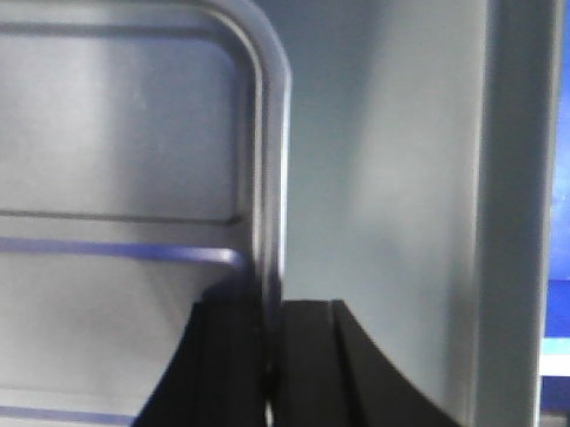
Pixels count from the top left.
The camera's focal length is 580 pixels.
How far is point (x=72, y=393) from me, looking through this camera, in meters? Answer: 0.134
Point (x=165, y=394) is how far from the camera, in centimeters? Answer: 8.3
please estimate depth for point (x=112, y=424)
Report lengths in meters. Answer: 0.136
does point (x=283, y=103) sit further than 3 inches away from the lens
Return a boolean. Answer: True
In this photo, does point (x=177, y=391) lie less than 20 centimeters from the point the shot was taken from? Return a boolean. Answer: True
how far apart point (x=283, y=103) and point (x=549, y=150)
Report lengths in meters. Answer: 0.083
